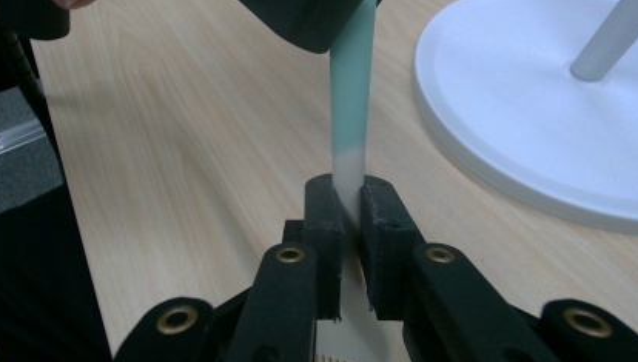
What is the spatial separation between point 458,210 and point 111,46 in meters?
0.290

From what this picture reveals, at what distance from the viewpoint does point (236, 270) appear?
16.4 centimetres

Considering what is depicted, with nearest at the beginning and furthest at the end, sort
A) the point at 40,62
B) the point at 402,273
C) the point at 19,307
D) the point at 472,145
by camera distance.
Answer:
1. the point at 402,273
2. the point at 472,145
3. the point at 19,307
4. the point at 40,62

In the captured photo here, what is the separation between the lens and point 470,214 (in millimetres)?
173

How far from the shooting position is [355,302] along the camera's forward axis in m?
0.100

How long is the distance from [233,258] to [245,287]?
0.66 inches

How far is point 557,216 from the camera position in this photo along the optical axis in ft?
0.553

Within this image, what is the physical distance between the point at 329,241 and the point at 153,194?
156 mm

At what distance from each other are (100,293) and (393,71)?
218 millimetres

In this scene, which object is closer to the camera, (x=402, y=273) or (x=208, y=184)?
(x=402, y=273)

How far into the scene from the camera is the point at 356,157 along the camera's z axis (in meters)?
0.084

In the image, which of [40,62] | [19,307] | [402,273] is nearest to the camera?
[402,273]

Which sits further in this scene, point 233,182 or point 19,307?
point 19,307

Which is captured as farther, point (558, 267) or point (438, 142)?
point (438, 142)

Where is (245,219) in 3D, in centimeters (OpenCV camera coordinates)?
(-3.9, 2.1, 17.9)

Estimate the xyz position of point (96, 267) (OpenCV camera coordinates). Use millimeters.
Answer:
(-113, 44, 168)

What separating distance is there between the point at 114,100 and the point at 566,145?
0.940 feet

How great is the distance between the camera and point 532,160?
0.577 ft

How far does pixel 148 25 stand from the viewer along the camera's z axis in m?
0.286

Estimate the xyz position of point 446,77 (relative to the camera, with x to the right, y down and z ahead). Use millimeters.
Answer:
(81, -66, 213)

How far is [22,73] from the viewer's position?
221 millimetres

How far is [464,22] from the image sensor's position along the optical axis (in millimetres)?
243

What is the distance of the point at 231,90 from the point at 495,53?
18.0cm
